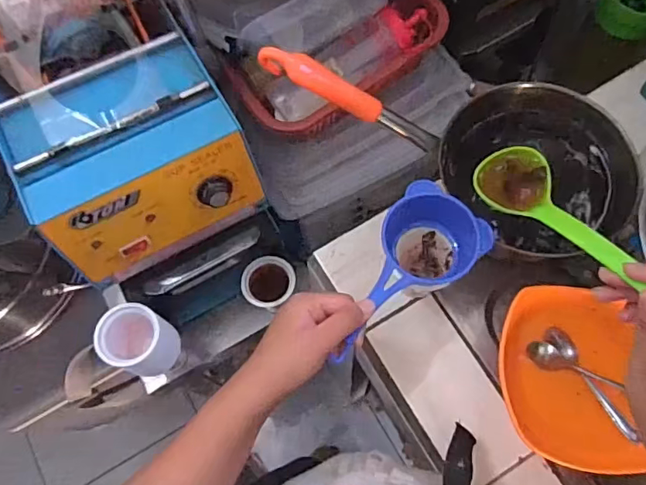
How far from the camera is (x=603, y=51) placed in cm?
76.6

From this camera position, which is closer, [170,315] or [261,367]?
[261,367]

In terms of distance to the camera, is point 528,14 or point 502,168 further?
point 528,14

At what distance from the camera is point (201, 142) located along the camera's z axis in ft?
1.673

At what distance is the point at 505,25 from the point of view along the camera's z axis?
2.418 ft

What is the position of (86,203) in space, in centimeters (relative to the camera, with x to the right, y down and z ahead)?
(-21.4, -3.5, 49.0)

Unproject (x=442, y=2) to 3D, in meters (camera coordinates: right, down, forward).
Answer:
(0.139, -0.280, 0.603)

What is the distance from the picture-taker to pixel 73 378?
86.5 centimetres

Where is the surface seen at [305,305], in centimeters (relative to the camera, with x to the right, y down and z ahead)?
(-1.5, 5.4, 45.0)

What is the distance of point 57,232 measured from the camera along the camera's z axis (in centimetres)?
49.4

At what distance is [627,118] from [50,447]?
1.496m

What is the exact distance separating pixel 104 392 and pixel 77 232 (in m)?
0.521

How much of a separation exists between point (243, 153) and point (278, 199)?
0.457 ft

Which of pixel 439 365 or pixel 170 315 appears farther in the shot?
pixel 170 315

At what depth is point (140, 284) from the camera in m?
0.656

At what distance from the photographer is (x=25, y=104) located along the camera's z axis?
0.528m

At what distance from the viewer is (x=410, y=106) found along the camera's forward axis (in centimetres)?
69.2

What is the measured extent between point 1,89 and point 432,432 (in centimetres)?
60.3

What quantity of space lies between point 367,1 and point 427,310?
0.362 m

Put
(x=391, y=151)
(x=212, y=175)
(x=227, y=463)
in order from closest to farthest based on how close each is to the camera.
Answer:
(x=227, y=463)
(x=212, y=175)
(x=391, y=151)

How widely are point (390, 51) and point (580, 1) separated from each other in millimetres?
392

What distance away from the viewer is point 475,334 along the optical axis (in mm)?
563

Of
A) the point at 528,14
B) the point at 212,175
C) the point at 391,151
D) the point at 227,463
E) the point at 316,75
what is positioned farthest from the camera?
the point at 528,14
